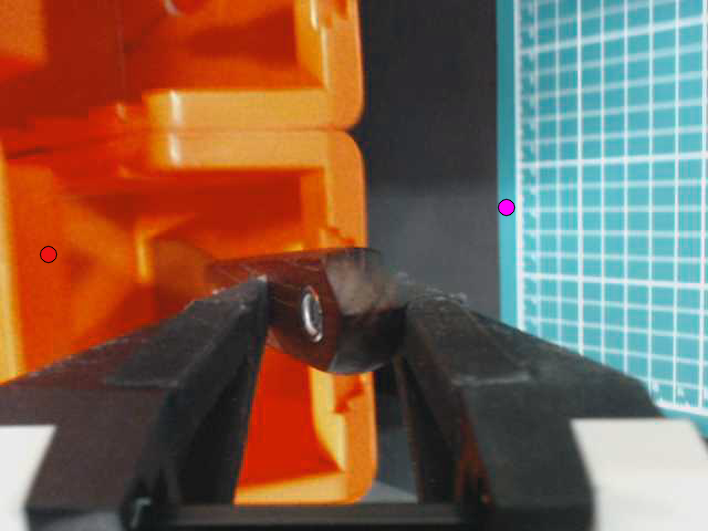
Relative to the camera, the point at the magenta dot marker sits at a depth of 334 mm.
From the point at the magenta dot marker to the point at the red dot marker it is 230 mm.
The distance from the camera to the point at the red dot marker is 155 mm.
